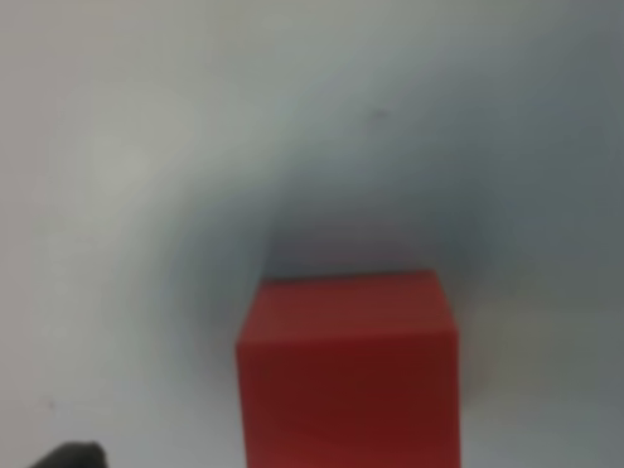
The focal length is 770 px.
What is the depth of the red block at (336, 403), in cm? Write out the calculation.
Real span ≈ 3.8 cm
Endpoints: (243, 409), (458, 396)
Span in the image = sqrt((458 - 243)^2 + (409 - 396)^2) = 215 px
Depth = focal length * real span / span in the image = 770 * 3.8 / 215 = 13.6 cm
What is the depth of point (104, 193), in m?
0.17
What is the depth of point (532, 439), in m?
0.18
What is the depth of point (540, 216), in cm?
17.0
